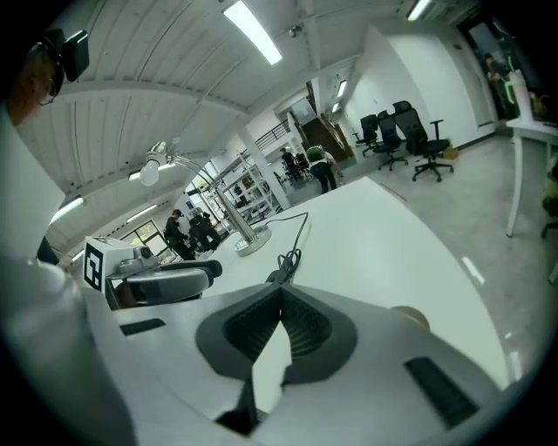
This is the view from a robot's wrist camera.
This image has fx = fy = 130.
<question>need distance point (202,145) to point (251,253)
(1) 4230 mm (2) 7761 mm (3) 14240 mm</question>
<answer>1</answer>
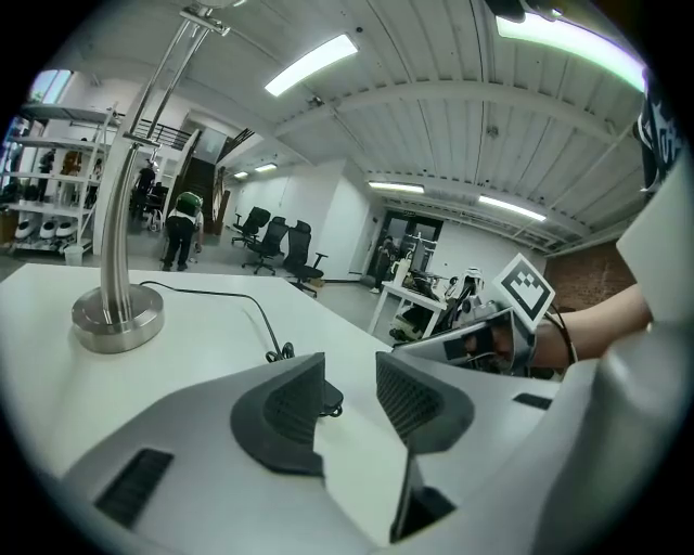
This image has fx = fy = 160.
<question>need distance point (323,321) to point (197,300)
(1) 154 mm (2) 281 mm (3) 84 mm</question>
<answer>2</answer>
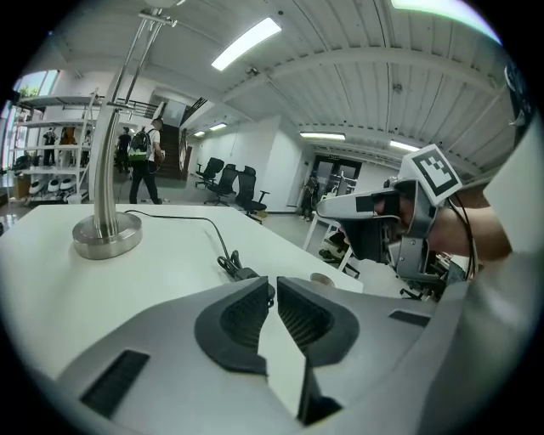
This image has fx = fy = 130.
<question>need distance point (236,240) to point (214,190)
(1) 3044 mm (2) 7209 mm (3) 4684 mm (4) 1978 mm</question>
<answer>1</answer>
